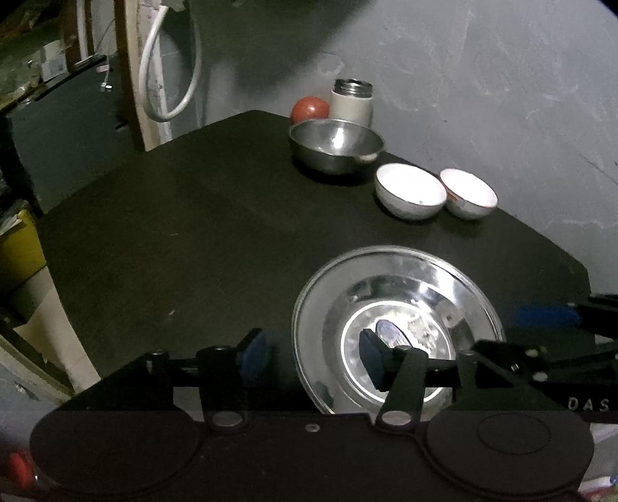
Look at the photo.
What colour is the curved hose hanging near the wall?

The curved hose is white.

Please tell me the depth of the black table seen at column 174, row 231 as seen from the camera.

298 millimetres.

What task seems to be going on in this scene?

The gripper seems to be reaching for something in or around a wide, shallow dish on the table.

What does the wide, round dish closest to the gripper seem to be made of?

Shiny metal, likely steel

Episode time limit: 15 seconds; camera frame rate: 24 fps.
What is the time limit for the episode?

15 seconds

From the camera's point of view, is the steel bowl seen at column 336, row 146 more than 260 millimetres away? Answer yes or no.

Yes.

